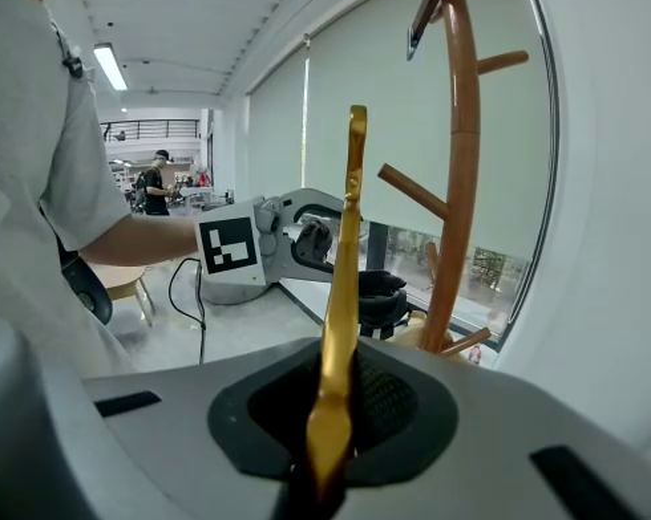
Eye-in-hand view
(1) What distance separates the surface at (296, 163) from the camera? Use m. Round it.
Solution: Roughly 1.8m.
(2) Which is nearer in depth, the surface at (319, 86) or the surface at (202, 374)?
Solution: The surface at (202, 374) is closer.
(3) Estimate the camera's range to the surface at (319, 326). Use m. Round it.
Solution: The surface at (319, 326) sits about 1.6m away.
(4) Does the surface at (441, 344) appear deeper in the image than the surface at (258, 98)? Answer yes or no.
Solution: No.
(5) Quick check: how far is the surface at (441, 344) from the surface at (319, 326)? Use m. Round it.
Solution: Straight line: 1.4m.
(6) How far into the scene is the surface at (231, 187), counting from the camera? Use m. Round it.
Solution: It's roughly 3.2m from the lens.
